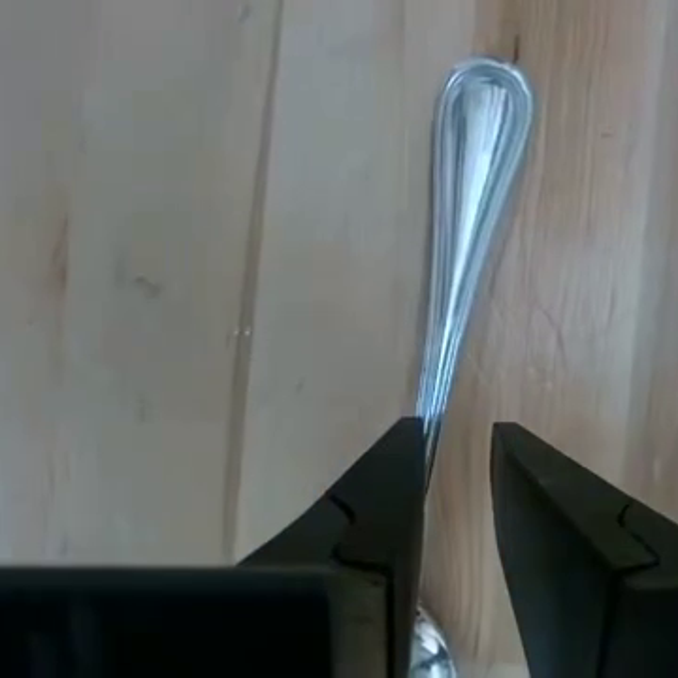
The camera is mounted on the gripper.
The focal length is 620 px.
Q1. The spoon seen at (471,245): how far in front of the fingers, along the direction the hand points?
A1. 0.042m

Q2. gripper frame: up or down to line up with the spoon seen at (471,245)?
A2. up

